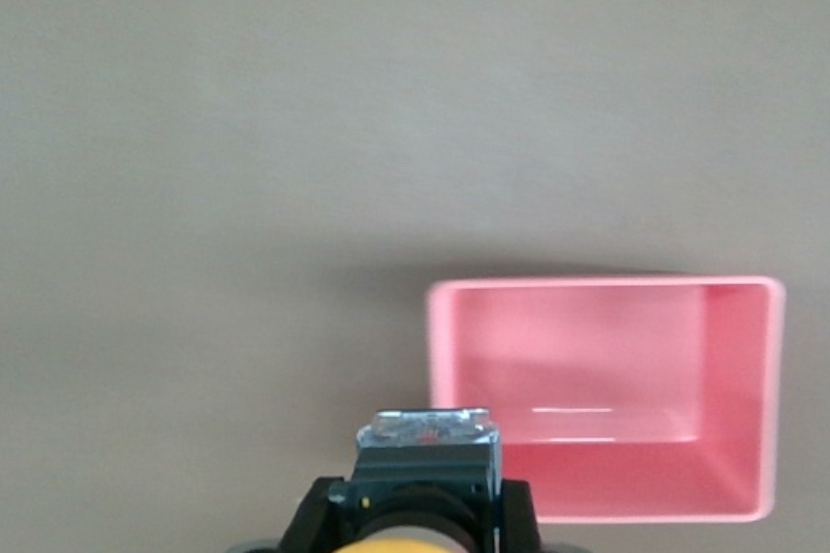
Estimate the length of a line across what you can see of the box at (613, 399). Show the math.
True span ≈ 15.9 cm
Opposite edges: (432, 402), (777, 398)
Apparent span = √((777 - 432)² + (402 - 398)²) = 345 px
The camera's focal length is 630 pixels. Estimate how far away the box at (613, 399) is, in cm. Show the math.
Depth = focal length · true span / apparent span = 630 · 15.9 / 345 = 29.0 cm
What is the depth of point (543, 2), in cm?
31.2
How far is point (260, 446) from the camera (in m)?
0.350
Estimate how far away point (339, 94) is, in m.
0.322
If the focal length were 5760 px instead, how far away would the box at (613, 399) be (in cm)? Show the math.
Depth = focal length · true span / apparent span = 5760 · 15.9 / 345 = 265.5 cm
